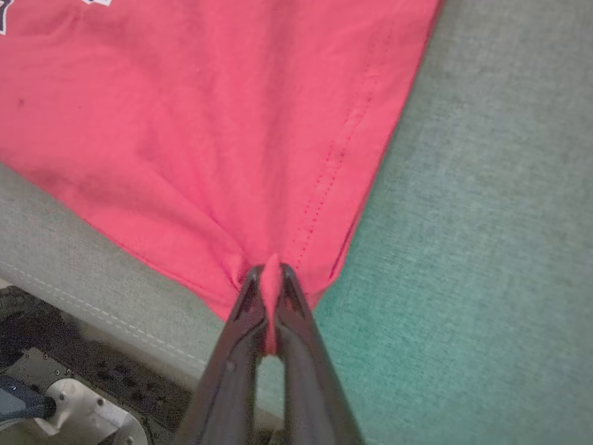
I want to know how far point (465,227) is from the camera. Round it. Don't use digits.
thirteen centimetres
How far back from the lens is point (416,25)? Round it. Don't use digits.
fourteen centimetres
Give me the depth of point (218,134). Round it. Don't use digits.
fifteen centimetres
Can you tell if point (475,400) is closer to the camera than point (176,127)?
yes
